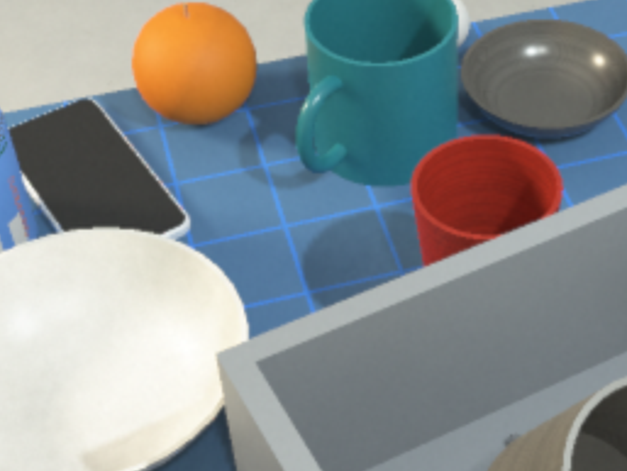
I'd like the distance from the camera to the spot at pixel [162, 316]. Approximately 78.6cm.
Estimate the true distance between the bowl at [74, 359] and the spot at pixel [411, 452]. About 19.6cm.
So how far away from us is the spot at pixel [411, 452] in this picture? About 72.1cm from the camera.
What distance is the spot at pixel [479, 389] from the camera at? It's 71.5cm away.
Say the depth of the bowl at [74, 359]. Roughly 78.1cm from the viewpoint.
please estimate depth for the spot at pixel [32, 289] Estimated at 79.1cm.
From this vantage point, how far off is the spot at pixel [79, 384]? It's 76.8cm away.
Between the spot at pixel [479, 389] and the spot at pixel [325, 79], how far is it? 21.1cm
